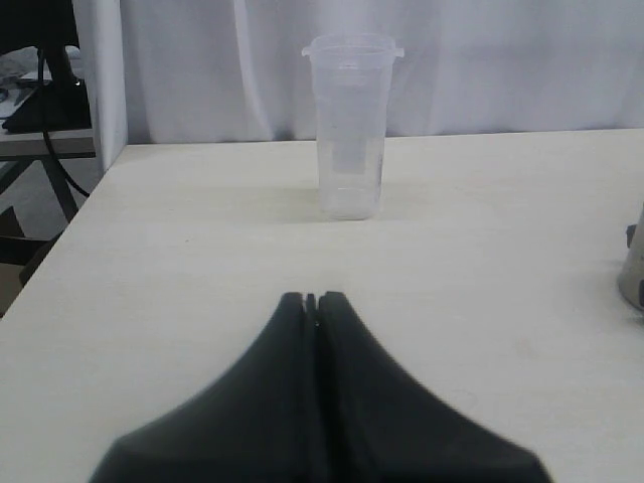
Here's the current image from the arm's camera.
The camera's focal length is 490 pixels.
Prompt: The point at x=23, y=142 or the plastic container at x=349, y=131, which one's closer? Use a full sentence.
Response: The plastic container at x=349, y=131 and the point at x=23, y=142 differ in depth, and the closer of them is the plastic container at x=349, y=131.

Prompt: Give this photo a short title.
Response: Clear plastic container on a pale table

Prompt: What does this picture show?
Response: A tall translucent plastic container stands near the back of a mostly bare, pale table, with a whitish curtain behind it, dark gripper fingers at the bottom and a partly visible grey object at the right edge.

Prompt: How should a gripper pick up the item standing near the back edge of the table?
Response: Grip it gently around its sides below the rim, since its thin walls could bend if squeezed hard.

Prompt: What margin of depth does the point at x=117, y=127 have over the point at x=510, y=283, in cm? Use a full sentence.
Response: With the point at x=510, y=283 set to zero depth, the point at x=117, y=127 sits at 21.2 cm.

